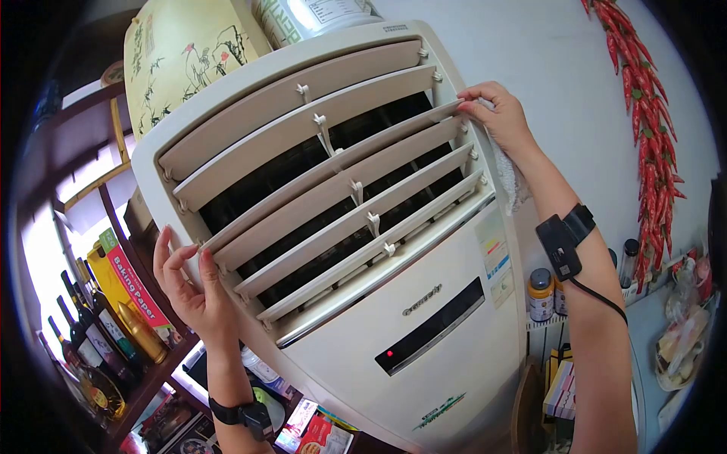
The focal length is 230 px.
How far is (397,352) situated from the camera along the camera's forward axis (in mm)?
320

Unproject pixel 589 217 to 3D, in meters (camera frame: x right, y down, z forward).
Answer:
(0.257, -0.019, 0.185)

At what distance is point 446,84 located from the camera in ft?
0.95

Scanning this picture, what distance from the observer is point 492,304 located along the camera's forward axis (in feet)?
1.26

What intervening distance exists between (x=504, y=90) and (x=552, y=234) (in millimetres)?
209

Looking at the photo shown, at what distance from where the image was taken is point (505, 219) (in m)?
0.36

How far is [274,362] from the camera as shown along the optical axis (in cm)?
26.1

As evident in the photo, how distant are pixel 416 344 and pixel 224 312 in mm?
273

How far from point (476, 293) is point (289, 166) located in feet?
1.22

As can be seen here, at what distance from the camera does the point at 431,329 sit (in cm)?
33.4

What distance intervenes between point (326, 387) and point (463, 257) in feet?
0.94

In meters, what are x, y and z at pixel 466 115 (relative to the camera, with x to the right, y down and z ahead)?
(0.141, -0.176, 0.297)

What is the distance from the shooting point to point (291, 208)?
0.831ft

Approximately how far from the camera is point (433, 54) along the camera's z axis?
0.27 metres

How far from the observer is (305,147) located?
1.185ft

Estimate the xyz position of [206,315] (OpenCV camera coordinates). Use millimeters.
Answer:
(-169, 85, 184)
